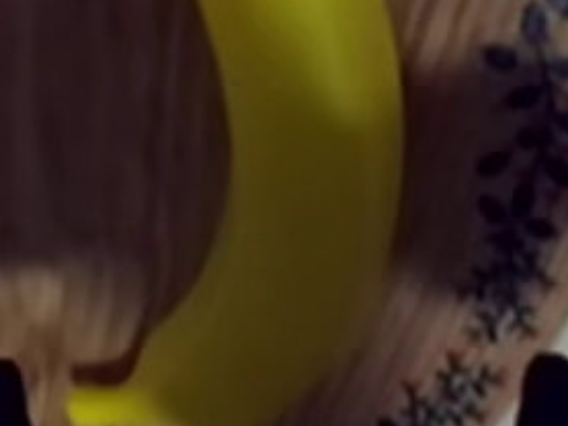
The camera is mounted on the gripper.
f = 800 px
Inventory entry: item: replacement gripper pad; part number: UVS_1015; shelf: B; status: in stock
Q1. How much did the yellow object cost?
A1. Can't tell from the photo.

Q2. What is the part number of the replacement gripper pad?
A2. UVS_1015

Q3. Depth reading at the spot at pixel (x=325, y=328)? Use a full sentence.
A3. The camera is separated from the spot at pixel (x=325, y=328) by 15 cm.

Q4. Can you tell me whether the spot at pixel (x=185, y=240) or the spot at pixel (x=271, y=152) is closer to the camera? Use a full sentence.
A4. Of the spot at pixel (x=185, y=240) and the spot at pixel (x=271, y=152), the shallower in depth is the spot at pixel (x=271, y=152).

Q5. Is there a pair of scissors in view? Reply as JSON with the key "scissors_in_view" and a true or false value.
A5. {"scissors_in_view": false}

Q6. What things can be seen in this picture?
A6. A yellow banana, a wood-grain surface with a dark leaf pattern, and dark gripper tips at the bottom corners.

Q7. Can you tell how far the banana at (x=284, y=134) is from the camera? Answer in a sentence.
A7. The camera's distance to the banana at (x=284, y=134) comes out to 13 cm.

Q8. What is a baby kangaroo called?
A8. A joey

